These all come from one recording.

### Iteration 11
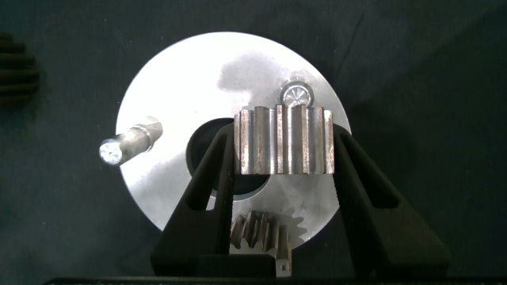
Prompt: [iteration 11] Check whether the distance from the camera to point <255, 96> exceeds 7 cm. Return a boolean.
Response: true


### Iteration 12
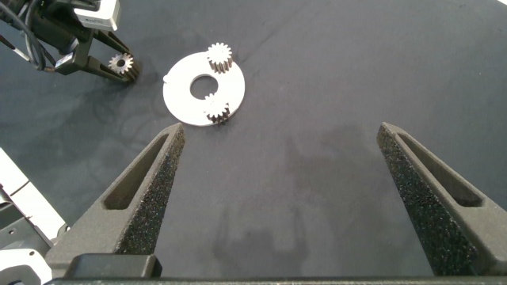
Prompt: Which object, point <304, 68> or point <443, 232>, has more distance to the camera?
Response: point <304, 68>

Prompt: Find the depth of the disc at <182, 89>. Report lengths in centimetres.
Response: 43.4 cm

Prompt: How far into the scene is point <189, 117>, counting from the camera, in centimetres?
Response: 41.9 cm

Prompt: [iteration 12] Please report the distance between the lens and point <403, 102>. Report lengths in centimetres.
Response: 42.4 cm

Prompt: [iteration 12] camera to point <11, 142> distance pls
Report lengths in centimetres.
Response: 41.9 cm

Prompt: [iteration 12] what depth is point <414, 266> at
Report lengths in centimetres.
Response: 35.0 cm

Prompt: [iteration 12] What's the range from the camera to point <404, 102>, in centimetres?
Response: 42.4 cm

